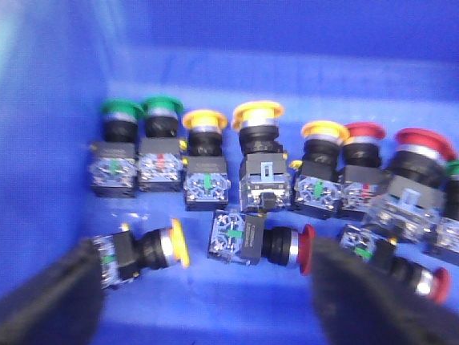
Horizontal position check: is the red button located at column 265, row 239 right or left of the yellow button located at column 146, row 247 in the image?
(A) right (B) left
A
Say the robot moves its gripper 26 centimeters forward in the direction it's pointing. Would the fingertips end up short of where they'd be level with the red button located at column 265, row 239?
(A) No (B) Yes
A
